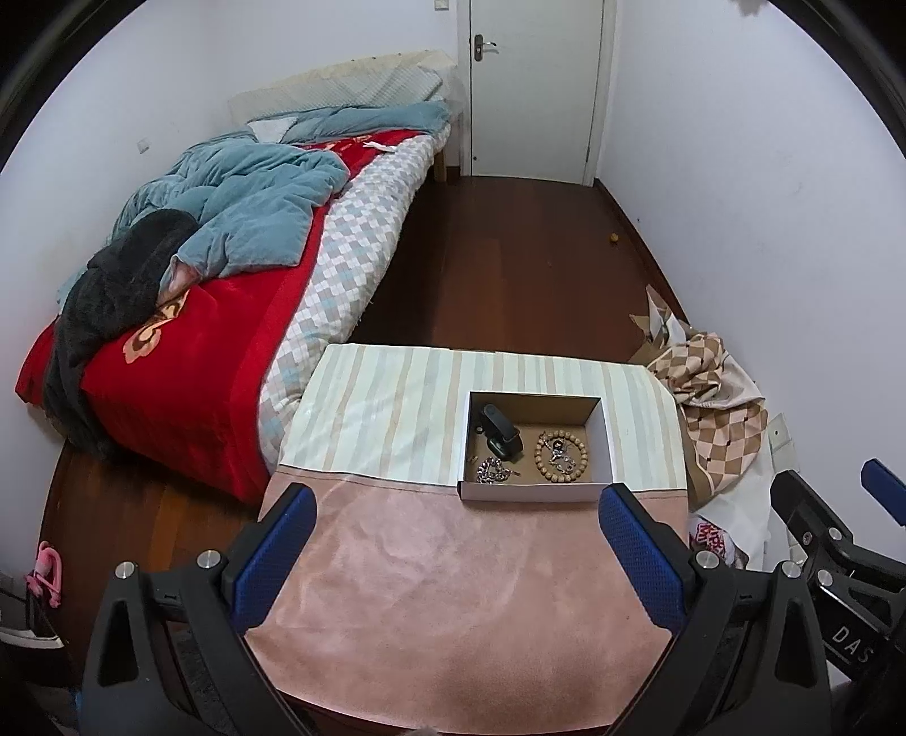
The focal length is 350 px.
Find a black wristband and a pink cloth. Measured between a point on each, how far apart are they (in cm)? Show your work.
Black wristband: pixel (499, 432), depth ≈ 42.0 cm
Pink cloth: pixel (453, 600), depth ≈ 34.2 cm
Offset in the image plane ≈ 19.6 cm
Depth offset = 42.0 − 34.2 = 7.8 cm
Distance = √(offset in the image plane² + depth offset²) = √(19.6² + 7.8²) = 21.1 cm
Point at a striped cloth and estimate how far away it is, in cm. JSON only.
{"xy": [384, 408], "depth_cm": 49.2}
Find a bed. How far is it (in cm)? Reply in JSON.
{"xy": [186, 340], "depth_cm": 50.8}
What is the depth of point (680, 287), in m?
1.160
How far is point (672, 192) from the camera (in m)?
1.091
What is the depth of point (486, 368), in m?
0.534
